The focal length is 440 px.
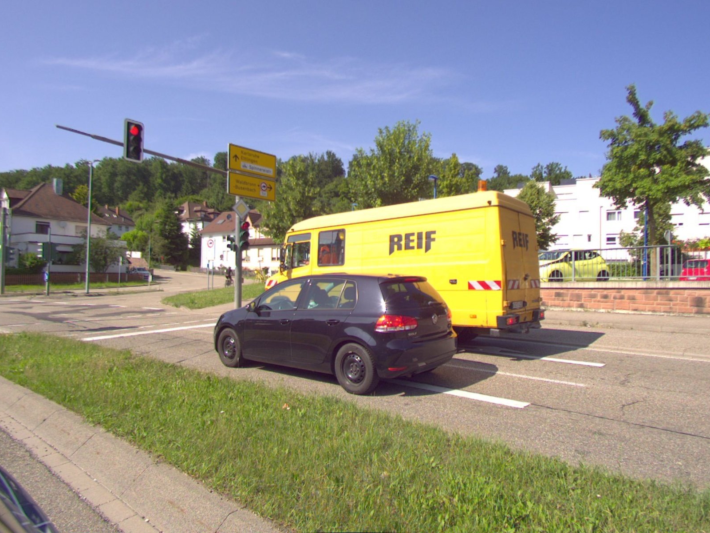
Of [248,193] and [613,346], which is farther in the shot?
[248,193]

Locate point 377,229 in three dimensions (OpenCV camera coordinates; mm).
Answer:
(439, -698, 8650)

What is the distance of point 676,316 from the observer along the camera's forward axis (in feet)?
39.6

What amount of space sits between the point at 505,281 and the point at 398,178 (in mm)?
13653

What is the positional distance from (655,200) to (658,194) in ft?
2.59

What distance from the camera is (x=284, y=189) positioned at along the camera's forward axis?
3109cm

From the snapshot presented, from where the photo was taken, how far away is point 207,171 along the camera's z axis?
16798 millimetres

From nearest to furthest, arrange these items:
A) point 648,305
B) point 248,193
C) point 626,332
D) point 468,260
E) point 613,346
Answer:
point 468,260 < point 613,346 < point 626,332 < point 648,305 < point 248,193

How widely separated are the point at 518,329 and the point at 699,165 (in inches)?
462

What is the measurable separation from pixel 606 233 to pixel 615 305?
43636 mm

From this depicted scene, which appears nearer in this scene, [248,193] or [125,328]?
[125,328]

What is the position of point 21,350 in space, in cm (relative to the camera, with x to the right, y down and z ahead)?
(-556, 135, 741)

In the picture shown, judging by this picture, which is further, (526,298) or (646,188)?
(646,188)

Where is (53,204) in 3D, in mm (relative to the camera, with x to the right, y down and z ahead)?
(-36495, -7266, 53885)

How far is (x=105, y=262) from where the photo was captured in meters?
49.8

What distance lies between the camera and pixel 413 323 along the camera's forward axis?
16.7ft

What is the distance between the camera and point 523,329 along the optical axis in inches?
300

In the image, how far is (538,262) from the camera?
27.3 ft

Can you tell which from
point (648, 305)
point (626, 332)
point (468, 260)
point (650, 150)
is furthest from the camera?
point (650, 150)

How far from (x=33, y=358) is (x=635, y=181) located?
15954 mm

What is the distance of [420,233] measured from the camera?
8062 millimetres

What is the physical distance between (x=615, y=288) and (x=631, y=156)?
426 cm

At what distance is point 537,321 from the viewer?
26.5 ft
